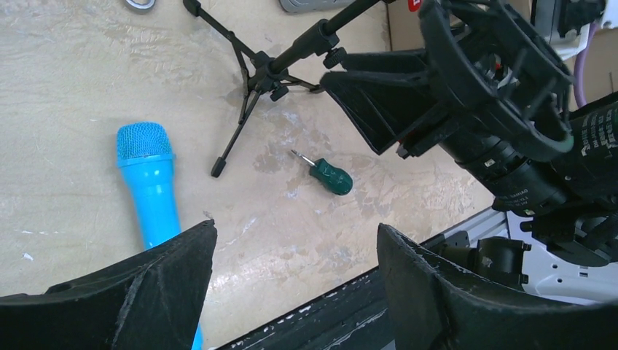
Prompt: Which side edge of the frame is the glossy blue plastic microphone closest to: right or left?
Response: Left.

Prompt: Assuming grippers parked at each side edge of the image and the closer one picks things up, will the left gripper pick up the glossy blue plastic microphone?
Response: Yes.

